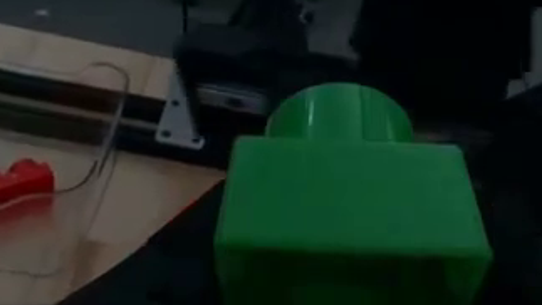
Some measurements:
Q1. Which object has the greater depth, point (x=131, y=295) or point (x=529, y=121)?
A1. Probably point (x=529, y=121).

Q2. In terms of depth, which comes first from the camera: point (x=141, y=10) or point (x=329, y=126)?
A2. Point (x=329, y=126) is closer.

Q3. closer to camera: point (x=373, y=287) or point (x=272, y=64)?
A3. point (x=373, y=287)

